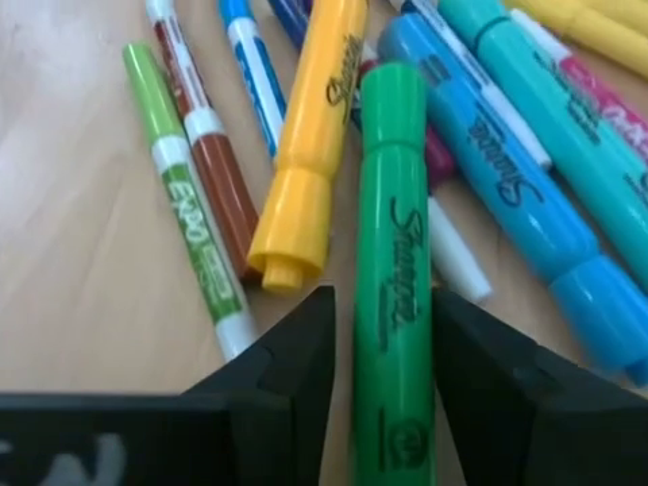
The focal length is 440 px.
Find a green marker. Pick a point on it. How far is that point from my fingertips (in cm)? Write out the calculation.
Where the fingertips would meet: pixel (380, 319), depth: about 10.9 cm
Green marker: pixel (390, 257), depth: about 10.0 cm
Ahead = object depth - fingertip depth = 10.0 - 10.9 = -0.9 cm
Right of the fingertips: about 0.2 cm
Down from the fingertips: about -1.6 cm
Total distance = sqrt(ahead^2 + right^2 + down^2) = sqrt((-0.9)^2 + 0.2^2 + (-1.6)^2) = 1.8 cm
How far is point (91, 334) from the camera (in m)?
0.115
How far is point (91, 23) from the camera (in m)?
0.170
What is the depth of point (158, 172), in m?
0.137
